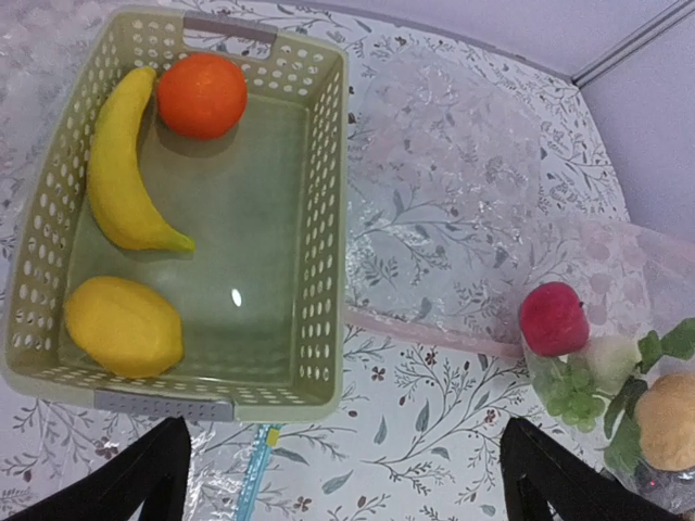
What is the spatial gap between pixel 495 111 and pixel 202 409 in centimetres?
51.6

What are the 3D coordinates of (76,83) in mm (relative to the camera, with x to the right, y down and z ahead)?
(-191, -123, 197)

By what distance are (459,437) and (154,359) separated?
29.1 centimetres

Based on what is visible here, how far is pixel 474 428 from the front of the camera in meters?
0.34

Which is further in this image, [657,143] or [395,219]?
[657,143]

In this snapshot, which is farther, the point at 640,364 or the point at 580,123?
the point at 580,123

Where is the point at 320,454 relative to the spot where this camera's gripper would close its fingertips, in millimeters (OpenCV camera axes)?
(-20, 113, 184)

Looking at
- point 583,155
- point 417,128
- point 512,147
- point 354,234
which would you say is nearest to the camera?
point 354,234

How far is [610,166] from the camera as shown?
0.61 metres

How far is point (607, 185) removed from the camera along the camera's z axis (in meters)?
0.58

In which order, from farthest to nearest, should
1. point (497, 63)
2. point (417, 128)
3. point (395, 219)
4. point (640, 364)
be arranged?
point (497, 63), point (417, 128), point (395, 219), point (640, 364)

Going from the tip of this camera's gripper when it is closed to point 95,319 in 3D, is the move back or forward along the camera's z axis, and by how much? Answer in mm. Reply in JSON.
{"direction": "forward", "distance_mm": 93}

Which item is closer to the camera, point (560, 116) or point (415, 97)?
point (415, 97)

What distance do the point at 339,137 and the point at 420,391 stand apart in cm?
23.5

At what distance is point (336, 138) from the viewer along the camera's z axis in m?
0.27

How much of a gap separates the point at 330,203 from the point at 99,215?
6.52 inches

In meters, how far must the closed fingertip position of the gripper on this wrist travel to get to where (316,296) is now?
0.17

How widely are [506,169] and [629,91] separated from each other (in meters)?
0.49

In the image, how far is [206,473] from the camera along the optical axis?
239 millimetres

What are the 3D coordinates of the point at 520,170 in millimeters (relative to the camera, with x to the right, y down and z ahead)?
(246, -118, 467)

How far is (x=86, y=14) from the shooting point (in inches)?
10.82

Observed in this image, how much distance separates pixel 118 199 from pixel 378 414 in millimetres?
267

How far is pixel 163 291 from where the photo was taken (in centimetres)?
26.1

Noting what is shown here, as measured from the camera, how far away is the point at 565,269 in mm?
456

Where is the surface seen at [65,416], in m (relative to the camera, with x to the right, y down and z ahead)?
(-0.211, 0.122, 0.208)

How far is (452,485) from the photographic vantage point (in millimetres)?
313

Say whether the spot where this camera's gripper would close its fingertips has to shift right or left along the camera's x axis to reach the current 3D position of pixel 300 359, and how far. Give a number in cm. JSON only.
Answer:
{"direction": "left", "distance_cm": 3.4}
